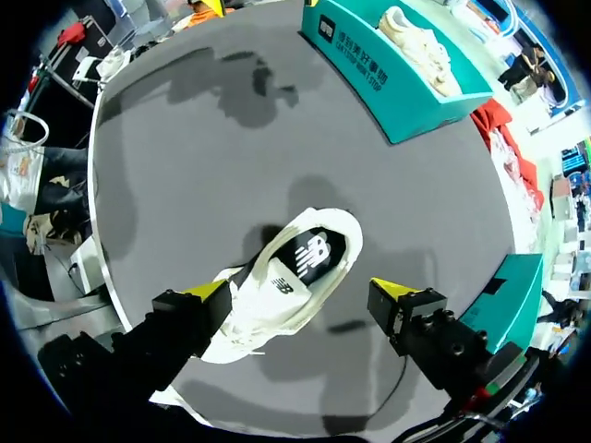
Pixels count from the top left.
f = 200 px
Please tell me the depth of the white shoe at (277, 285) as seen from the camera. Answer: It's roughly 0.183 m from the lens.
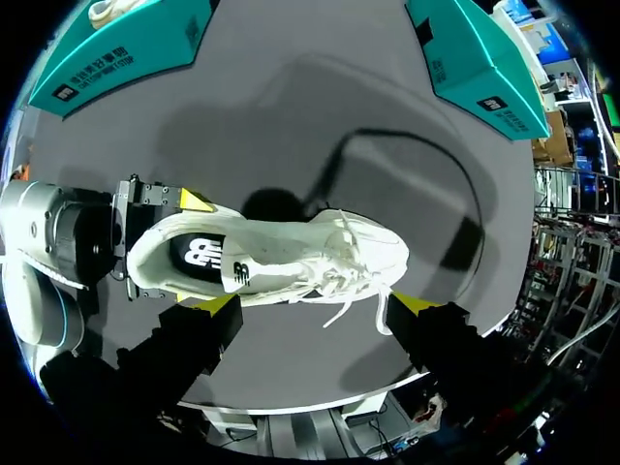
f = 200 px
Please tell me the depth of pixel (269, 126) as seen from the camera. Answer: It's roughly 0.227 m from the lens.
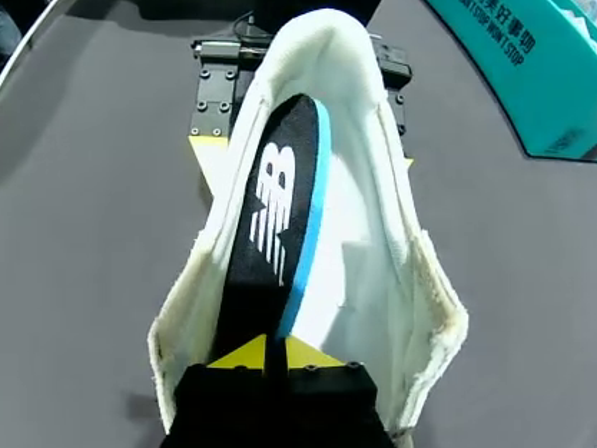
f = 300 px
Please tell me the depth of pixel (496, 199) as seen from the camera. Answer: It's roughly 0.219 m from the lens.
